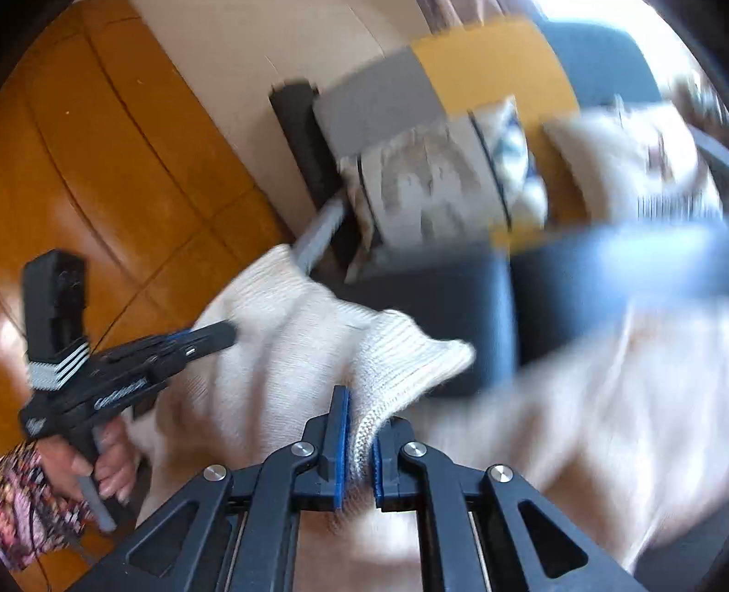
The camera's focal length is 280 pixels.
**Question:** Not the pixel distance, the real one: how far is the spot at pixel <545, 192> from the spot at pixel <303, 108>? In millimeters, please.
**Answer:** 793

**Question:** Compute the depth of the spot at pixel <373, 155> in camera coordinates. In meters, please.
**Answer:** 0.691

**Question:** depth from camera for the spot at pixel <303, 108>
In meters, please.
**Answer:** 0.804

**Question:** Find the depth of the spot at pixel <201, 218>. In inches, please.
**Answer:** 35.8

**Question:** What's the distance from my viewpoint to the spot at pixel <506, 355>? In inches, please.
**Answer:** 8.6

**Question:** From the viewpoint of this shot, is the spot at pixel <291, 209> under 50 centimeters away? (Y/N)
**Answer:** N

